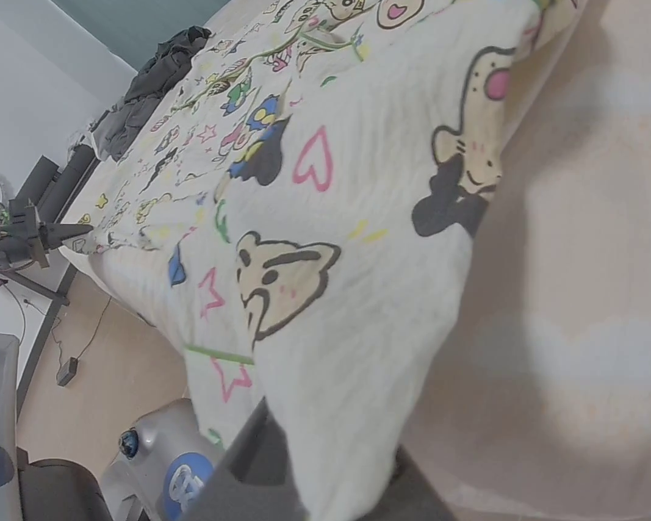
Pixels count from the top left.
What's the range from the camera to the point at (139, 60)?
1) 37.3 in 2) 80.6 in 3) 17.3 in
2) 80.6 in

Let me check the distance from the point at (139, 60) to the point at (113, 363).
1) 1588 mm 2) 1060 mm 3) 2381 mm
3) 2381 mm

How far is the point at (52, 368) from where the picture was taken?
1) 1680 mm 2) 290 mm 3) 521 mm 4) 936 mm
1) 1680 mm

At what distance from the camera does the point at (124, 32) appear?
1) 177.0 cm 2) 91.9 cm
1) 177.0 cm

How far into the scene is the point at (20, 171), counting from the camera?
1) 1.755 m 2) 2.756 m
1) 1.755 m

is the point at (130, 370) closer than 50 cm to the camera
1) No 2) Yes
1) No

